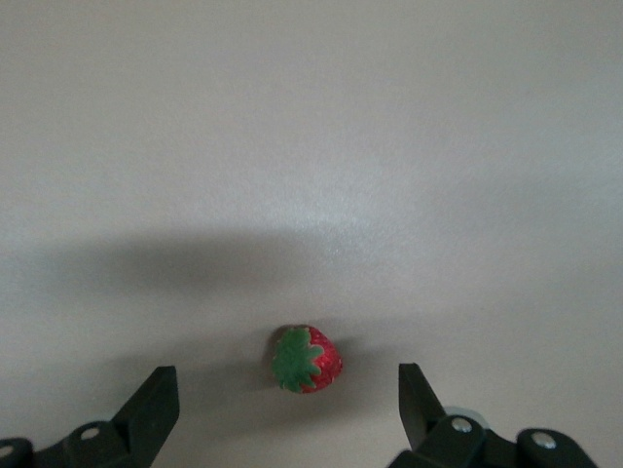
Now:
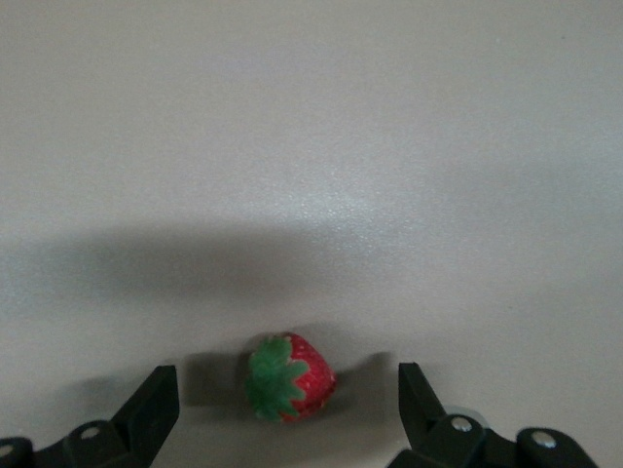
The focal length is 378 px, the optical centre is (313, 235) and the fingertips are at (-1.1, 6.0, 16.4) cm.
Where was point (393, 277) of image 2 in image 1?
[392, 276]
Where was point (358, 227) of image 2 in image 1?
[356, 234]
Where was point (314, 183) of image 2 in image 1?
[318, 197]
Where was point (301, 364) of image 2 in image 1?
[318, 348]
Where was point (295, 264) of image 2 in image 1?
[300, 267]
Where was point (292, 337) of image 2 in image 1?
[309, 328]
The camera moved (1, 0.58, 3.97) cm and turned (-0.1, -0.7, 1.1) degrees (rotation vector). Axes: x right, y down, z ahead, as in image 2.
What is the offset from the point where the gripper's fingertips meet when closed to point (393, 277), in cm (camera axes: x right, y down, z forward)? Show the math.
In image 1: (392, 276)
Lens distortion: small
Corrected for the turn = (392, 276) rotated by (0.1, 0.7, -1.1) degrees = (398, 274)
Parallax in x = 398 - 393 = 5 px, too small to triangulate
Depth by eye ≈ 16.5 cm
Right of the camera = (x - centre x) × depth / focal length = (393 - 313) × 16.5 / 378 = 3.5 cm
Down from the camera = (y - centre y) × depth / focal length = (277 - 235) × 16.5 / 378 = 1.8 cm
From the fingertips = (right, down, depth) - fingertips = (3.5, 1.8, 16.5) - (-1.1, 6.0, 16.4) = (4.6, -4.2, 0.1) cm
Is that point where the fingertips would close? no
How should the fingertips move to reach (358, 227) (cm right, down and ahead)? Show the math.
In image 1: (356, 234)
Lens distortion: small
Corrected for the turn = (356, 234) rotated by (0.1, 0.7, -1.1) degrees = (361, 232)
Parallax in y = 232 - 227 = 5 px, too small to triangulate
Depth by eye ≈ 16.4 cm
Right of the camera = (x - centre x) × depth / focal length = (358 - 313) × 16.4 / 378 = 2.0 cm
Down from the camera = (y - centre y) × depth / focal length = (227 - 235) × 16.4 / 378 = -0.3 cm
From the fingertips = (right, down, depth) - fingertips = (2.0, -0.3, 16.4) - (-1.1, 6.0, 16.4) = (3.1, -6.3, 0.0) cm
Is that point where the fingertips would close? no
